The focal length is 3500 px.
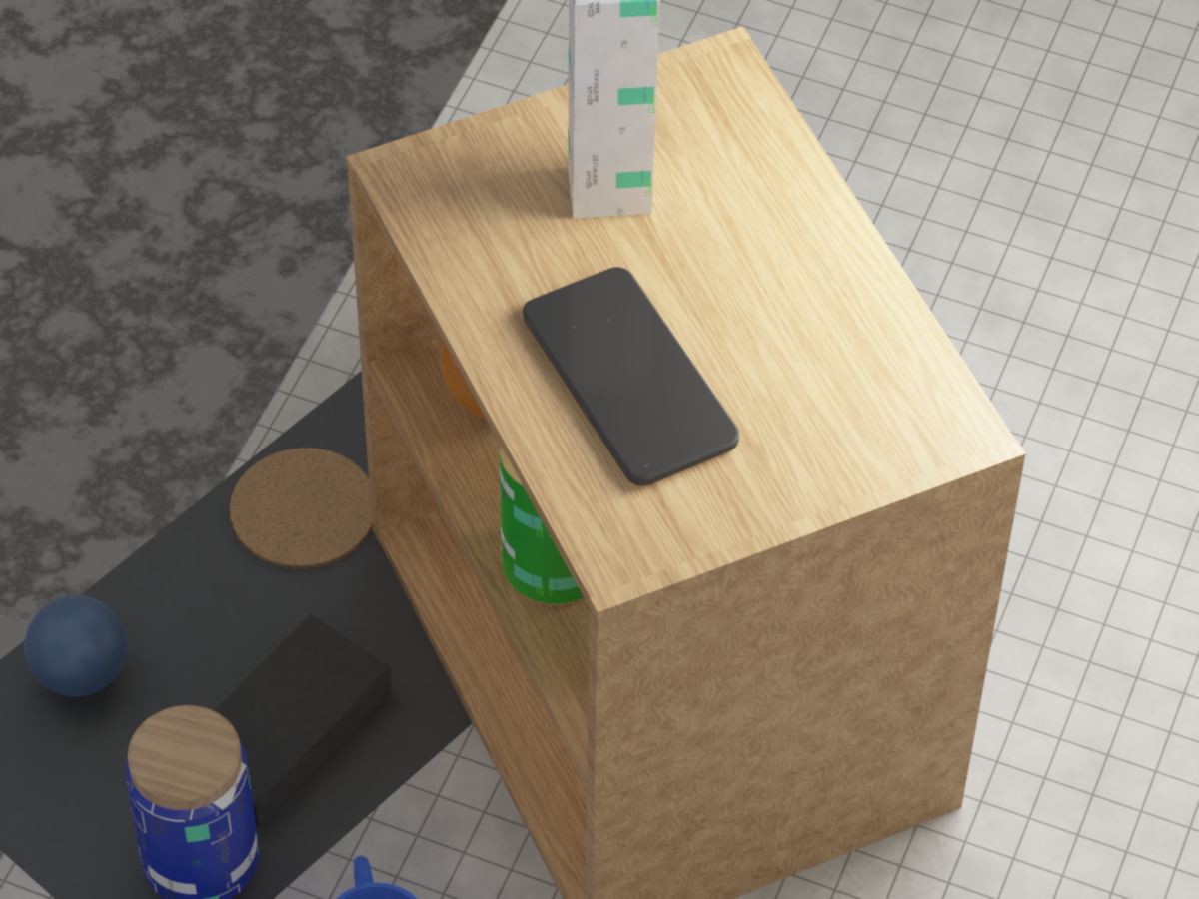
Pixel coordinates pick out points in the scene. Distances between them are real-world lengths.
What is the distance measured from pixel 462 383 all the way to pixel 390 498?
21.7 centimetres

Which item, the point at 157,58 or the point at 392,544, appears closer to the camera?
the point at 392,544

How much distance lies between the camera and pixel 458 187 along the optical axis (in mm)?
2081

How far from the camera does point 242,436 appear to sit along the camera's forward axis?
3564mm

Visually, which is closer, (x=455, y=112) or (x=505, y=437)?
(x=505, y=437)

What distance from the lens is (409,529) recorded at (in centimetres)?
238.8

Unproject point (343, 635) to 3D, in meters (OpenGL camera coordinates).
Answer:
(-0.169, -0.123, -2.313)

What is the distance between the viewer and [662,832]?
212.1cm

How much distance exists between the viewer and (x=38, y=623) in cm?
228.0

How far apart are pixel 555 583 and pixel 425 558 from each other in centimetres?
28.6

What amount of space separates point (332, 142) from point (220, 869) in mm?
1728

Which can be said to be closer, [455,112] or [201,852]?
[201,852]

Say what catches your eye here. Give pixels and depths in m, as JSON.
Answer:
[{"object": "jar", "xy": [192, 804], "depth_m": 2.122}, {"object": "phone", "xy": [630, 376], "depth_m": 1.986}]

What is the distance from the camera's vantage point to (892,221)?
257.4 cm

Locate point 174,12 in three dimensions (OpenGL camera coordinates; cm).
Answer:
(-47.6, 49.0, -392.1)

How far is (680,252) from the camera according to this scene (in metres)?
2.053

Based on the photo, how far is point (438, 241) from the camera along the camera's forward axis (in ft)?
6.745

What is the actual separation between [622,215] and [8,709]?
0.563 meters
